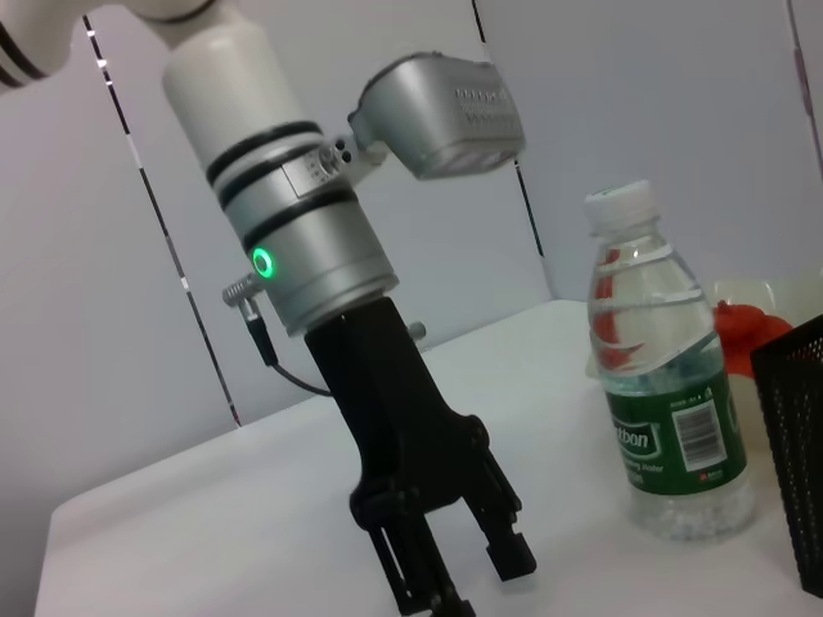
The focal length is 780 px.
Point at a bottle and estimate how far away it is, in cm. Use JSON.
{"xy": [662, 384], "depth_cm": 37.1}
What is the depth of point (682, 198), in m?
0.707
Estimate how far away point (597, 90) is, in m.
0.756
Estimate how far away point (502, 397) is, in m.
0.678
